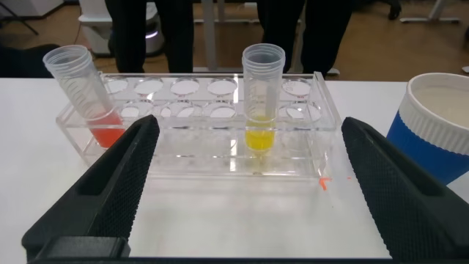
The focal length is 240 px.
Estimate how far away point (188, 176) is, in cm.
24.4
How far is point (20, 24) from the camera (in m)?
2.471
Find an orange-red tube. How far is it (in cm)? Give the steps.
Position in the image: (83, 87)
Edges: (72, 104), (103, 83)
Span in the image = sqrt((103 - 72)^2 + (104 - 83)^2) = 37 px
Physical span: about 3.0 cm
Depth = focal length * physical span / span in the image = 240 * 3.0 / 37 = 19.5 cm
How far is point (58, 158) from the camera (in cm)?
26.5
